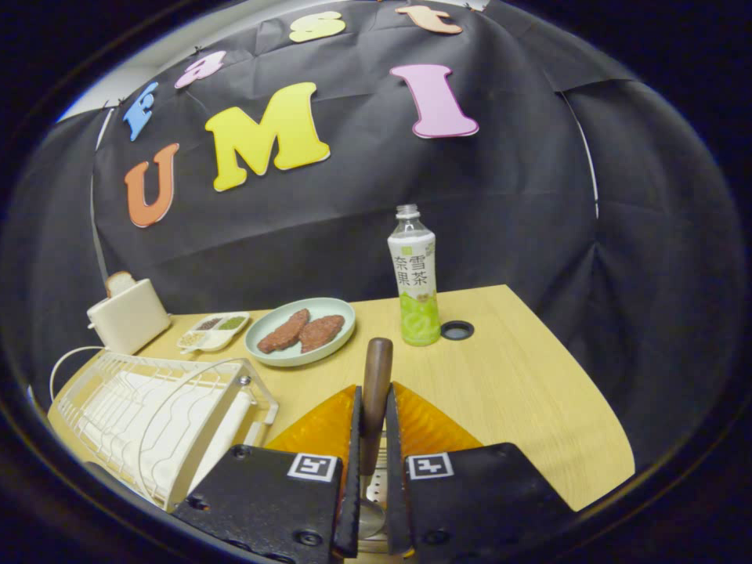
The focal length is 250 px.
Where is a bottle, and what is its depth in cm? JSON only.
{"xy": [415, 278], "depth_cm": 31.5}
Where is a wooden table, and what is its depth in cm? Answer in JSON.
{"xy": [533, 392], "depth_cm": 22.9}
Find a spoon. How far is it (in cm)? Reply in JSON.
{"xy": [376, 384], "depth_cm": 12.4}
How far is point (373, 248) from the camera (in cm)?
58.6
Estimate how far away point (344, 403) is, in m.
0.121
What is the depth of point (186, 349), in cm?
40.7
